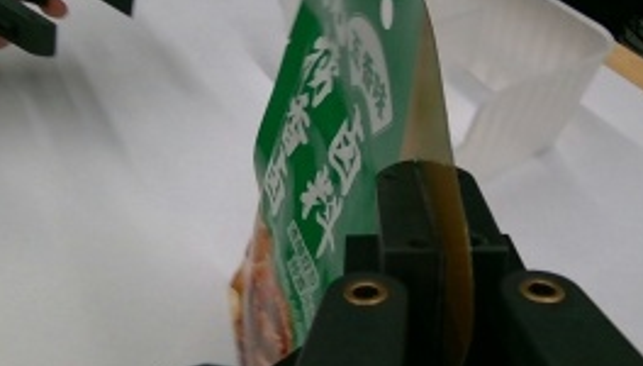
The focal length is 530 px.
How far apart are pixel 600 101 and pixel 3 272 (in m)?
0.443

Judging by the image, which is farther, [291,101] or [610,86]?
[610,86]

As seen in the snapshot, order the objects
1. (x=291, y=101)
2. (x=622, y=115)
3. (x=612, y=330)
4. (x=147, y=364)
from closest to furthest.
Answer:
(x=612, y=330), (x=291, y=101), (x=147, y=364), (x=622, y=115)

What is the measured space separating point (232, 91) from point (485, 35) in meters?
0.208

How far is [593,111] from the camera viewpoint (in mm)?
414

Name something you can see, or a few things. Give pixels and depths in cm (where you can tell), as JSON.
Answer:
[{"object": "pouch", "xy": [334, 142]}, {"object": "white-walled container", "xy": [517, 45], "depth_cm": 38.9}]

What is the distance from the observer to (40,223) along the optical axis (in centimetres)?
34.3

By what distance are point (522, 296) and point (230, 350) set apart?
24.4 centimetres

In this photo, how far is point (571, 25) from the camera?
1.126 ft

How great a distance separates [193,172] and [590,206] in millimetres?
273

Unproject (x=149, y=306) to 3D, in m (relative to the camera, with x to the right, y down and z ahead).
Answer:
(-0.094, 0.068, 0.305)

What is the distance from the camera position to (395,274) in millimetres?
76

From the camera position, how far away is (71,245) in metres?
0.332

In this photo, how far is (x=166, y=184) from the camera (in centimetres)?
36.5

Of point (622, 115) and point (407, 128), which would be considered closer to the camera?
point (407, 128)

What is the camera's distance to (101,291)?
311mm

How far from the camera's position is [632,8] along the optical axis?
169.8 centimetres

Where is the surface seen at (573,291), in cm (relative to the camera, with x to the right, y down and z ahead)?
(3.3, 1.4, 6.7)
